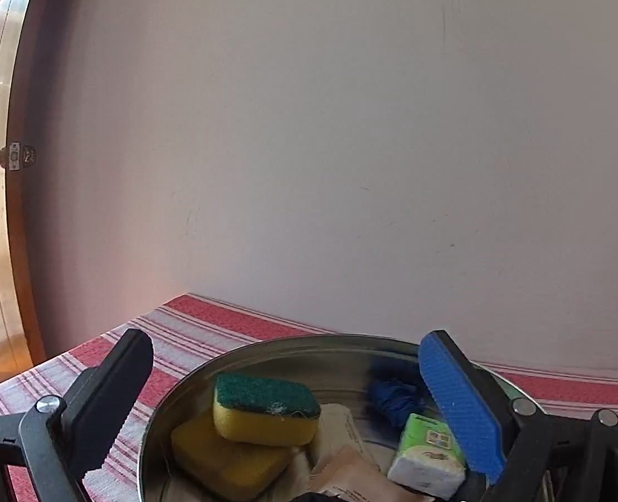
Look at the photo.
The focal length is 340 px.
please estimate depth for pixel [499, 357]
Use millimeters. Roughly 379 millimeters.
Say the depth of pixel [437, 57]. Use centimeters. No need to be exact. Roughly 32 centimeters.
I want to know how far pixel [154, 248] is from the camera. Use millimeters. Roughly 501 millimeters.
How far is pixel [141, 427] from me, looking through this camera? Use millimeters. Roughly 217 millimeters.
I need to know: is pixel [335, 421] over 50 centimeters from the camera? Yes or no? No.
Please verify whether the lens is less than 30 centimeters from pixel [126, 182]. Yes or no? No.
